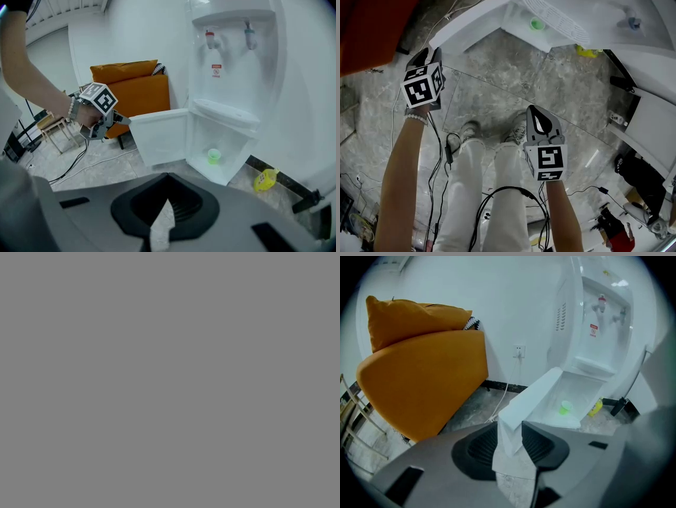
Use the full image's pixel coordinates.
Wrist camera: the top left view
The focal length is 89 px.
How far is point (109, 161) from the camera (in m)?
0.639
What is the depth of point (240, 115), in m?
0.213
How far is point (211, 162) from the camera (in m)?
0.481
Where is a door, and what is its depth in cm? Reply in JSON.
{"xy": [160, 137], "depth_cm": 42.4}
